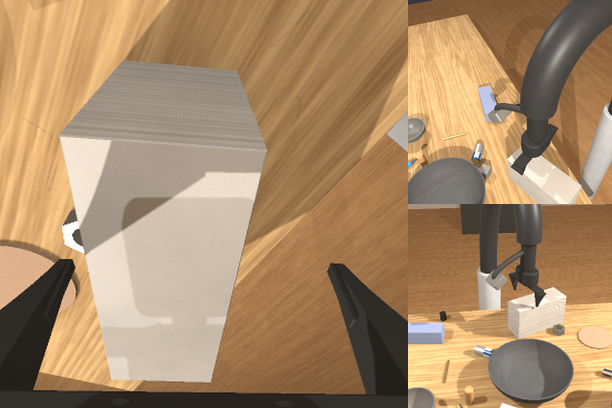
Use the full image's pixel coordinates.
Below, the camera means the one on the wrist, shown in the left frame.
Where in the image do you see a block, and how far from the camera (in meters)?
(164, 211), 0.105 meters

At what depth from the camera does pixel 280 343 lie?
2083 mm

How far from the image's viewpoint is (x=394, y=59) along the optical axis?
164mm

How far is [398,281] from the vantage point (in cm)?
169.5

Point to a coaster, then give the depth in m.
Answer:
[7,273], 0.259 m

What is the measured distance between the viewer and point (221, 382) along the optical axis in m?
2.444

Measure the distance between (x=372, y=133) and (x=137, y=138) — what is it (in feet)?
0.534

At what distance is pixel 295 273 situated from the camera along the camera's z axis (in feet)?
5.372

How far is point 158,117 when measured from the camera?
0.342ft

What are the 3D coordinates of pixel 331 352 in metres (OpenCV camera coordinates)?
(0.919, 1.071, 2.177)

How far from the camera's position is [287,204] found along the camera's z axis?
22.3cm

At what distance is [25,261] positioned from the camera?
0.251 m

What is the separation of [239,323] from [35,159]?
192.9 cm

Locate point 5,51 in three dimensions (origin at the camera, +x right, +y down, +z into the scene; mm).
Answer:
(-105, -80, 159)

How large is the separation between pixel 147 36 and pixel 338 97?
0.112 meters
